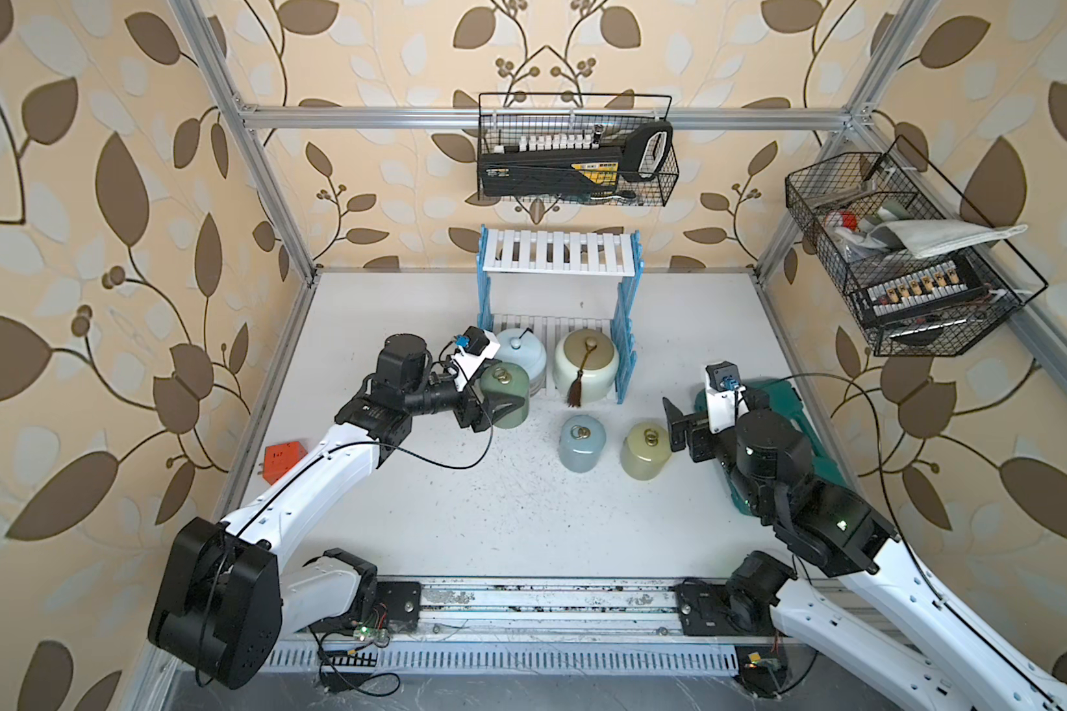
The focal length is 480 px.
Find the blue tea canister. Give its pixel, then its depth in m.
(582, 437), 0.845 m
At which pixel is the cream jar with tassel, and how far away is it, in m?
(586, 361), 0.907 m
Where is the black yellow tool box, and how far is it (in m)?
(535, 171), 0.843 m
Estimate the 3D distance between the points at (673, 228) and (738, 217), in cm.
15.1
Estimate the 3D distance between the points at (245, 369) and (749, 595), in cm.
98.3
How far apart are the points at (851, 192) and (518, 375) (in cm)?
62.4
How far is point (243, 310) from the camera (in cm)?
99.2
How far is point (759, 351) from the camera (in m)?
1.071
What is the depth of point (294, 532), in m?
0.462
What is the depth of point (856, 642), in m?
0.562
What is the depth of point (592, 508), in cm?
85.9
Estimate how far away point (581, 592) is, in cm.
78.0
